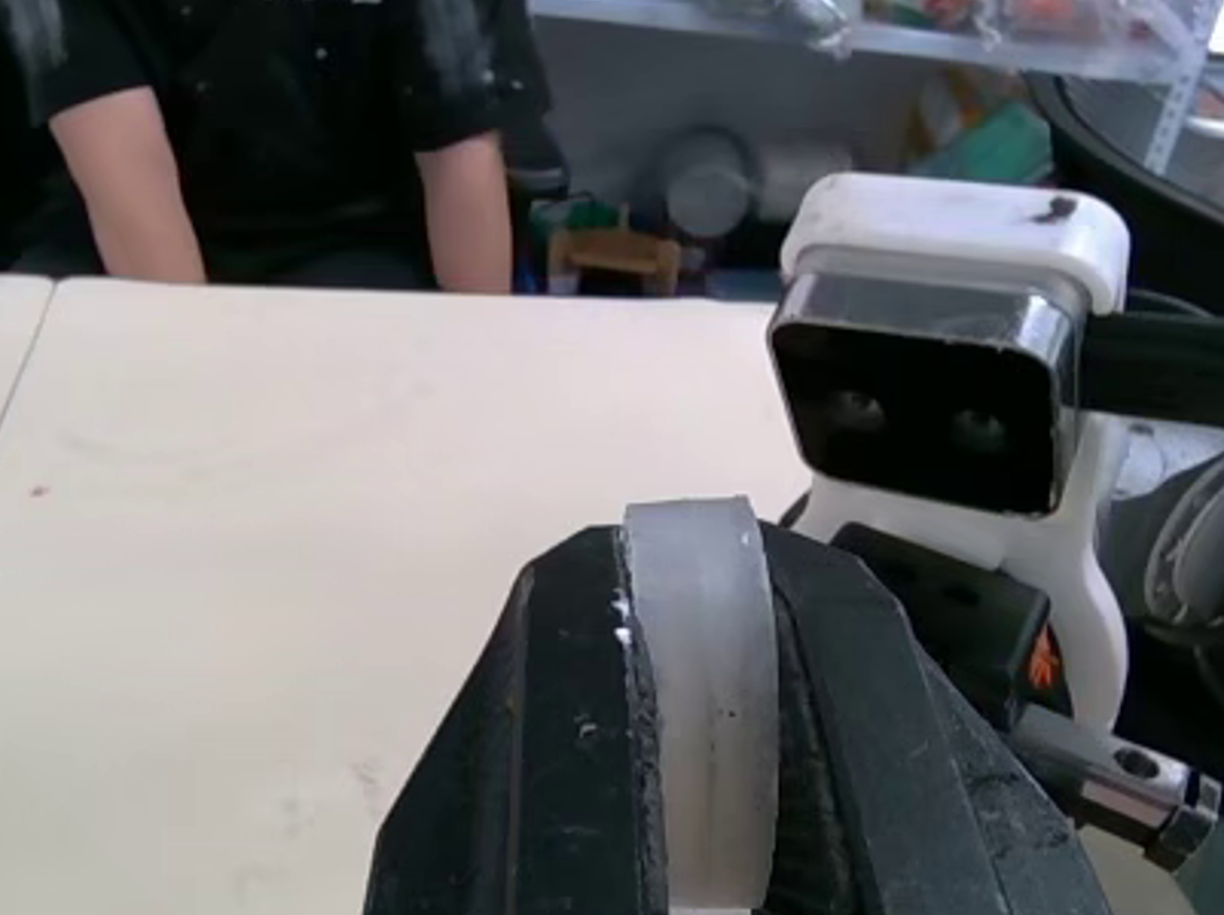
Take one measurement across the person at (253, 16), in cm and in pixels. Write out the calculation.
Physical size: about 39.6 cm
Edge pixels: (1, 16), (529, 16)
Apparent size = 529 - 1 = 528 px
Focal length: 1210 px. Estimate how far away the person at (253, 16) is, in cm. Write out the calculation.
Distance from the camera = focal length * physical size / apparent size = 1210 * 39.6 / 528 = 90.8 cm
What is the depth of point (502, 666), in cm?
7.8
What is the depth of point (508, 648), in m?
0.080
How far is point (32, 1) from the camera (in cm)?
87.6
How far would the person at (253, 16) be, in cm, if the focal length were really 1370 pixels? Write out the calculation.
Distance from the camera = focal length * physical size / apparent size = 1370 * 39.6 / 528 = 102.8 cm
